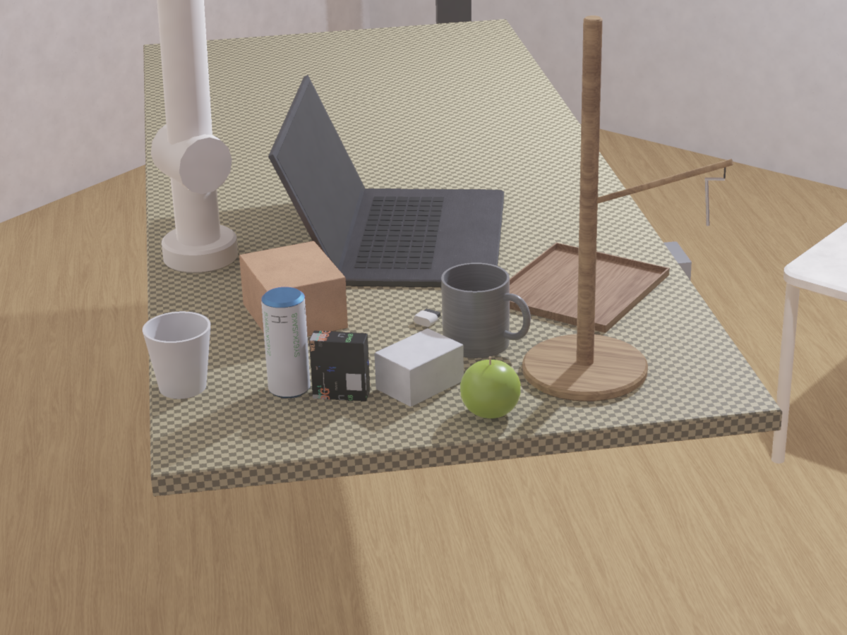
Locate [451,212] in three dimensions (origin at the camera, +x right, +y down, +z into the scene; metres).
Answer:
(0.043, -0.162, 2.529)

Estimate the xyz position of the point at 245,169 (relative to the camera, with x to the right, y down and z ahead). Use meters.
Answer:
(-0.299, -0.248, 2.742)

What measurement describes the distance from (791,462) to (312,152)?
1604 mm

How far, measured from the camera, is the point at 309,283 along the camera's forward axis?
216.7 centimetres

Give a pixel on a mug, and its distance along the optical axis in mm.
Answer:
(480,309), 2100 mm

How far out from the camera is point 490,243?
2.425 meters

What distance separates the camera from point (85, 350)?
162.12 inches

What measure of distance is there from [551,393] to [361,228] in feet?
1.857

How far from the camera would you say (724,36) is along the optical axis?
4.996m

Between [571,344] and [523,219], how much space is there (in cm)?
44.4

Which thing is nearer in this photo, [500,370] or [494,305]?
[500,370]

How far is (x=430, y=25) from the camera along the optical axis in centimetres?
344.3

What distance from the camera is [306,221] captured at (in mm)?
2290

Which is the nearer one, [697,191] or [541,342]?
[541,342]

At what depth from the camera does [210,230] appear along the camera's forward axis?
93.83 inches

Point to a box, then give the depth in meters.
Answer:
[301, 275], 2.190 meters

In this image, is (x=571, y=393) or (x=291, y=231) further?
(x=291, y=231)

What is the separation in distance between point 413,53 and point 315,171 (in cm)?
94.2

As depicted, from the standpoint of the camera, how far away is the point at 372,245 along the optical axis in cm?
242.6
